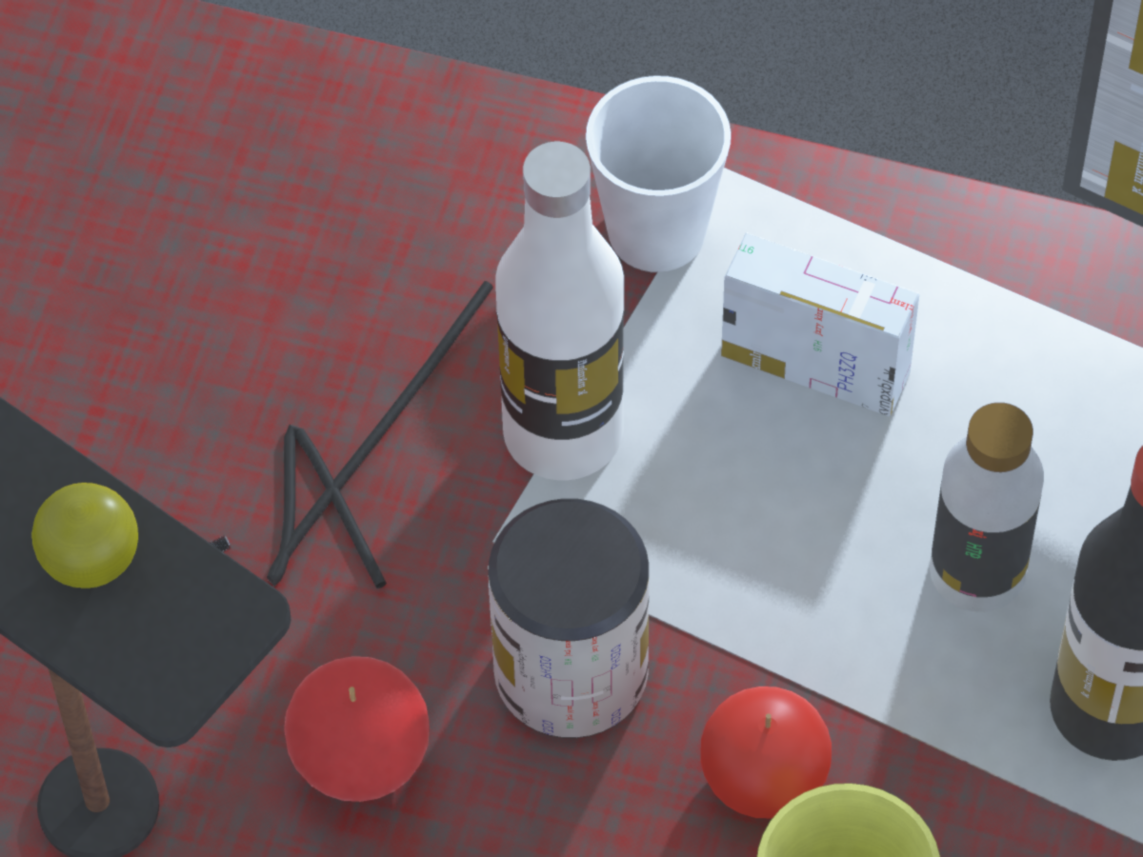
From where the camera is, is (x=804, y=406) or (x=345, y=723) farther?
(x=804, y=406)

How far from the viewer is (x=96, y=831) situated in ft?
6.137

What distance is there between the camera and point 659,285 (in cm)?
202.7

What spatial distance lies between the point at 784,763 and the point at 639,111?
0.360 meters

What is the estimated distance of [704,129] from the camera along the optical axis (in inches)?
78.63

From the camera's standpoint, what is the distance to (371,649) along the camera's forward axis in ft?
6.319

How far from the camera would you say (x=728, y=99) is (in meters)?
3.229

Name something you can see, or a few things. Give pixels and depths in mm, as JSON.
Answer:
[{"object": "bottle", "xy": [987, 510], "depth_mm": 1848}]

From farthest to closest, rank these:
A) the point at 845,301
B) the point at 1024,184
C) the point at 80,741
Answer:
the point at 1024,184 → the point at 845,301 → the point at 80,741

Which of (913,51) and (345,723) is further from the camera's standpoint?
(913,51)

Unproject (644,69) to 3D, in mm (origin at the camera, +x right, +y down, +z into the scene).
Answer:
(59, -292, 3245)

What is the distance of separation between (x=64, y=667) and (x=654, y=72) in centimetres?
169.8

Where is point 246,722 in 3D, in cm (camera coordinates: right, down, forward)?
(-15.6, 14.1, 190.7)

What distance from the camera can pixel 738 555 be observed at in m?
1.948

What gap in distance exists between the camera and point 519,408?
192.6cm

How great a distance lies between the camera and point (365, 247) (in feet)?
6.701

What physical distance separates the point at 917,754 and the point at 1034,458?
15.7cm

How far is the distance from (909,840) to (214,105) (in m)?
0.568
